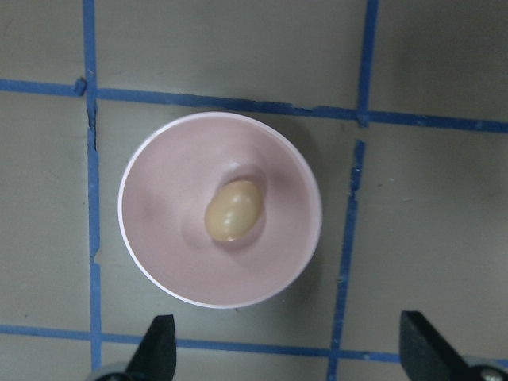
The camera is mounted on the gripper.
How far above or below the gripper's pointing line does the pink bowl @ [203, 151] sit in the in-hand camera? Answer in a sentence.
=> It's 7.6 cm up.
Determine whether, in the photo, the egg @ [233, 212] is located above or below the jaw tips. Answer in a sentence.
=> The egg @ [233, 212] appears above the jaw tips in the photo.
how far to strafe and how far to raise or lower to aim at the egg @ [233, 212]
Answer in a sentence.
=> The offset is 3.1 cm to the left and 2.6 cm up.
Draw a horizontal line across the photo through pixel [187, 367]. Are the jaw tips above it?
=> Yes.
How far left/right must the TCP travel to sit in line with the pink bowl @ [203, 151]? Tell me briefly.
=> Approximately 5.8 cm to the left.
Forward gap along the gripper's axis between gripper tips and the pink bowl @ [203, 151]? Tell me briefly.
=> 16.4 cm from the fingertips.
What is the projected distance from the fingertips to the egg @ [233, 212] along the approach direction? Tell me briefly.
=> About 14.3 cm.
